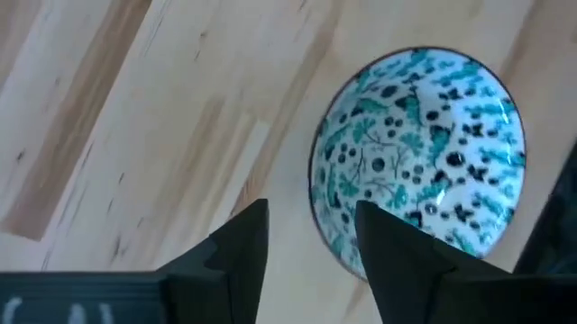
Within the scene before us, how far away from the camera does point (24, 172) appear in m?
0.15

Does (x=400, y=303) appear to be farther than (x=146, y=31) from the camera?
No

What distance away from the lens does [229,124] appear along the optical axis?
6.74 inches

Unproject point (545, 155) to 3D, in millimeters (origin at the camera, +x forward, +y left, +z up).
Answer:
(226, -200, 8)

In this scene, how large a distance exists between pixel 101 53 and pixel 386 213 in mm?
162

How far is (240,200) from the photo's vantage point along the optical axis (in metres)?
0.18

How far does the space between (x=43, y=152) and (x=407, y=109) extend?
0.672 ft

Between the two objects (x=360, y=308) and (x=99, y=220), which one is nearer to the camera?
(x=99, y=220)

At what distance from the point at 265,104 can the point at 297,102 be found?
2.0 cm

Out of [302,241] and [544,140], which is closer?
[302,241]

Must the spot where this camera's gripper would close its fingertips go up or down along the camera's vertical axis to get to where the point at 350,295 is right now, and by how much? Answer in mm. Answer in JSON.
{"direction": "down", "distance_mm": 71}

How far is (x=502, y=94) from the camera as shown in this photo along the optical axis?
5.78 inches

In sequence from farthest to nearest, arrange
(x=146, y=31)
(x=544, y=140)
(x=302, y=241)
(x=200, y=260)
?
1. (x=544, y=140)
2. (x=302, y=241)
3. (x=146, y=31)
4. (x=200, y=260)

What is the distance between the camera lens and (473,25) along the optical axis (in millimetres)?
201

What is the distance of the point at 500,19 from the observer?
8.06 inches

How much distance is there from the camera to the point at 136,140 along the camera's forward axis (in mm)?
161

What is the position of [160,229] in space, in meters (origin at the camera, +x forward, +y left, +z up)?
(0.169, 0.075, -0.038)

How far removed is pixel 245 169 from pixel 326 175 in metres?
0.05

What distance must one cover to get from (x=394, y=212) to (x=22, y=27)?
226mm

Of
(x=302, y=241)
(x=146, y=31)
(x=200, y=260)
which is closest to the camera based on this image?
(x=200, y=260)

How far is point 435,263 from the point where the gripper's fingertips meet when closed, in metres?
0.05

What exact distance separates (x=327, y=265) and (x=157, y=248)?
107 mm

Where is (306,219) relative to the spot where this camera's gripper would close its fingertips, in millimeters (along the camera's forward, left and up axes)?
(78, 0, -16)

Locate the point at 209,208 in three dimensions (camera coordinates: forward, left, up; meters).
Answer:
(0.174, 0.048, -0.026)

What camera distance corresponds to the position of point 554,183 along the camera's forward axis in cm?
23.1

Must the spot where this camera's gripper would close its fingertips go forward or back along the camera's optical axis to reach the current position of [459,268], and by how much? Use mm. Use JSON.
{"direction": "back", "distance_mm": 49}

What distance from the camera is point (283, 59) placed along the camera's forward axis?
0.572ft
